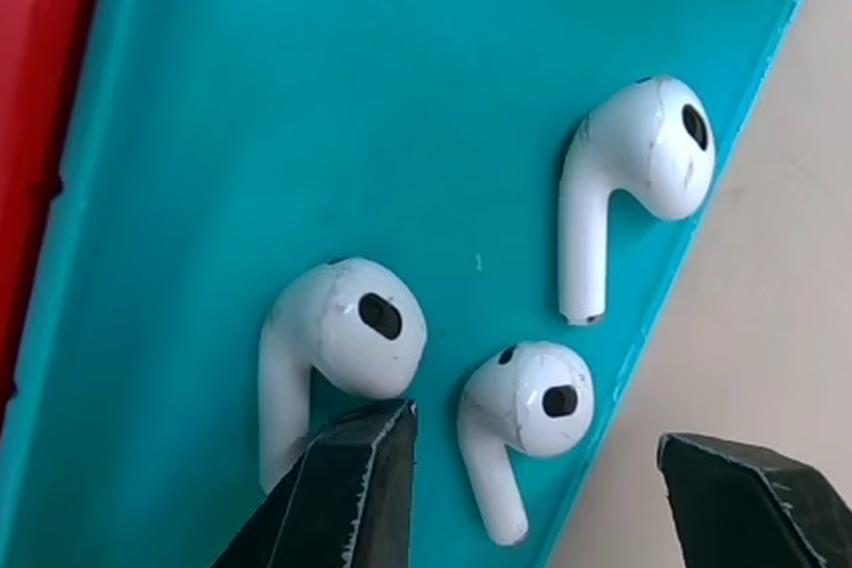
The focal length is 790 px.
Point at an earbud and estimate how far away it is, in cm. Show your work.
Pixel: (528, 395)
Edges: (474, 495), (561, 347)
Apparent size = √((561 − 474)² + (495 − 347)²) = 172 px
Actual size ≈ 2.4 cm
Distance = focal length × actual size ÷ apparent size = 790 × 2.4 ÷ 172 = 11.0 cm
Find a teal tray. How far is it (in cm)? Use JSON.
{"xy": [307, 94], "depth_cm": 8.4}
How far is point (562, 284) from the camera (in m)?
0.11
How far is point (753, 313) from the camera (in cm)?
11.5
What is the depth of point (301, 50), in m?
0.08
